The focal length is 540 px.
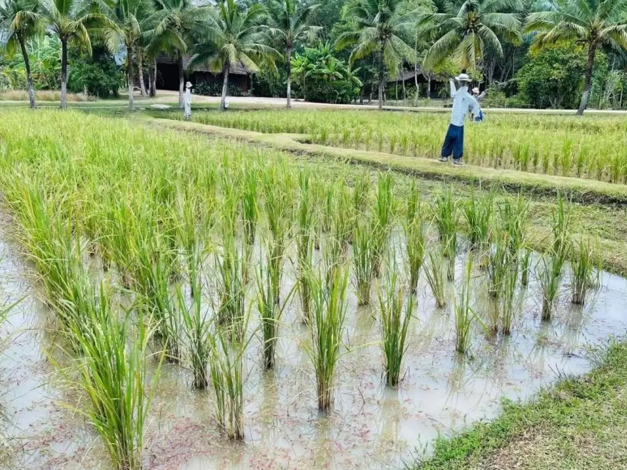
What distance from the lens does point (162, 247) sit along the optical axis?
99.3 inches

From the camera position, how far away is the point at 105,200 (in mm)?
3264

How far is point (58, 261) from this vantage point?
2427mm

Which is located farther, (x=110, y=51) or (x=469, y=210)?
(x=110, y=51)

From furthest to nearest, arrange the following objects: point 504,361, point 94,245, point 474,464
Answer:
point 94,245, point 504,361, point 474,464

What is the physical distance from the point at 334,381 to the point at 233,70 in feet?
96.7

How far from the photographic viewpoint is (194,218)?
325cm

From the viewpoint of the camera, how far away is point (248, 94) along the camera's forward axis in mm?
31562

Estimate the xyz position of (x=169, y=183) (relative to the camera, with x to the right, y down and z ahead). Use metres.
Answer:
(-1.10, -0.39, 4.09)

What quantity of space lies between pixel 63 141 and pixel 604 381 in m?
6.52

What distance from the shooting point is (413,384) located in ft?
7.64

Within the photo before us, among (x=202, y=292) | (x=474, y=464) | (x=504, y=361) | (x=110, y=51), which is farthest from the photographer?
(x=110, y=51)

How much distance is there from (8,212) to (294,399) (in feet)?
11.8

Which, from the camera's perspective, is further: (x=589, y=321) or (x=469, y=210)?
(x=469, y=210)

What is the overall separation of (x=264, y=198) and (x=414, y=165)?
3.30 meters

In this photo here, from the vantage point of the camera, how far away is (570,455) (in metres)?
1.82

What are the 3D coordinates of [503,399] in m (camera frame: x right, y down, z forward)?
(0.77, 0.67, 2.20)

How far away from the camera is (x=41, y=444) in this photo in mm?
1900

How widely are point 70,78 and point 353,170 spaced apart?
75.6 feet

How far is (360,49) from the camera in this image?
20.6 meters

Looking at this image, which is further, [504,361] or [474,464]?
[504,361]

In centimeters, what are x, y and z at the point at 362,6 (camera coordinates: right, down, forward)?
(191, -888, 2082)

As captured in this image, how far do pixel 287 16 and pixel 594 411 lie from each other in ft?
72.0
